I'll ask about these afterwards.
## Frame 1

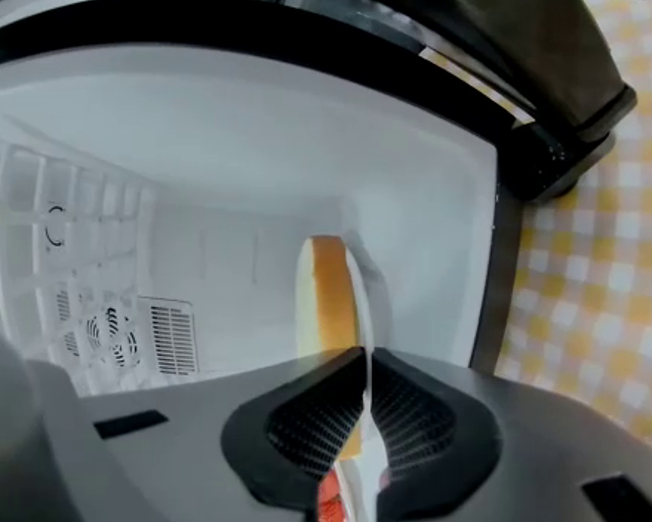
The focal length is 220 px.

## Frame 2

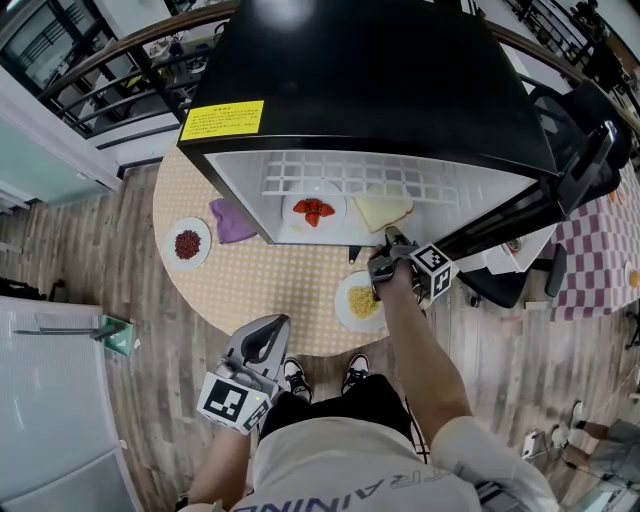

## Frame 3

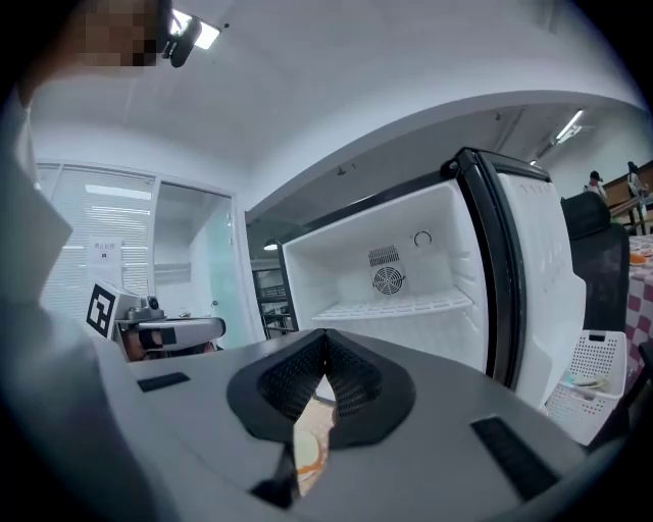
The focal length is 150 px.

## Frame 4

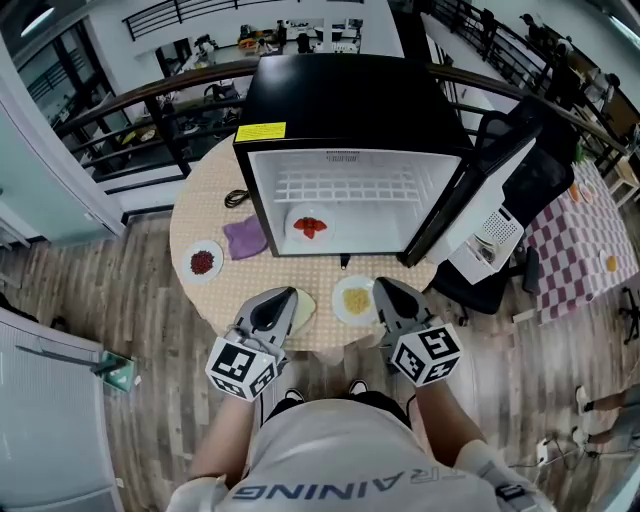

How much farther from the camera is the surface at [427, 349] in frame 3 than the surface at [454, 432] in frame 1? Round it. 33cm.
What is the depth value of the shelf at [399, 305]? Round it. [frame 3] 33cm.
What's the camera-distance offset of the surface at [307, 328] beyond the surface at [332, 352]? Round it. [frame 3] 28cm.
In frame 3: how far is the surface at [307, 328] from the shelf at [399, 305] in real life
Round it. 23cm.
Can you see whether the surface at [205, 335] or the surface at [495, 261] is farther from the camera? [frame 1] The surface at [205, 335].
